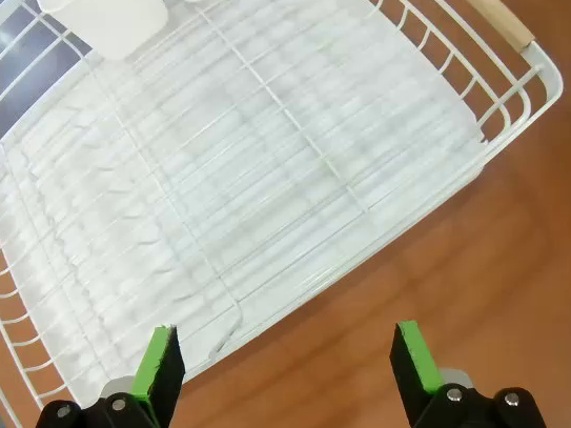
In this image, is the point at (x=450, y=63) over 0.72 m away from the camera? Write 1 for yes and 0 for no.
0

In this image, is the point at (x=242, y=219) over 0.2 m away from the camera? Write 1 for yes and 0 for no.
1

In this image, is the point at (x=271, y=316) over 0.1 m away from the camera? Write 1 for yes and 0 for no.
1

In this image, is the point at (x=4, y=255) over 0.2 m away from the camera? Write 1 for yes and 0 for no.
1

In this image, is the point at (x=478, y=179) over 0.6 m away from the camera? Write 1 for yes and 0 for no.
0

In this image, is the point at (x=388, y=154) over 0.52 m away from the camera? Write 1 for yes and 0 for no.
0

